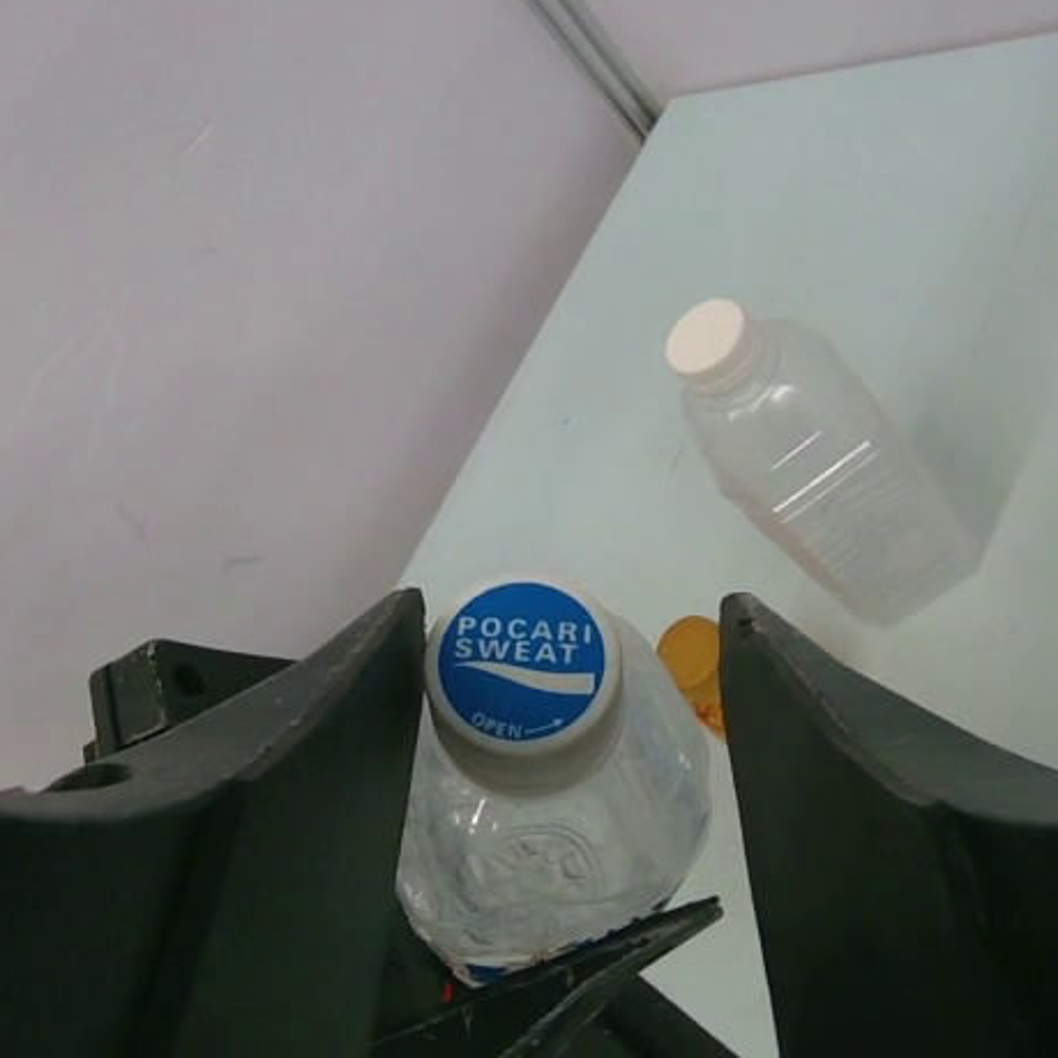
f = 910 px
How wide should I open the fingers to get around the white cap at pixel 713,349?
~3.7 centimetres.

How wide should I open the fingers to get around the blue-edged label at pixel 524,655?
~2.5 centimetres.

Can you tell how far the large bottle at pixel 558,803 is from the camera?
~15.8 centimetres.

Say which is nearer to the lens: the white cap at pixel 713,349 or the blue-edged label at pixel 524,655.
The blue-edged label.

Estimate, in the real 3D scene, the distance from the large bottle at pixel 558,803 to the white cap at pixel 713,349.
~25.5 centimetres.

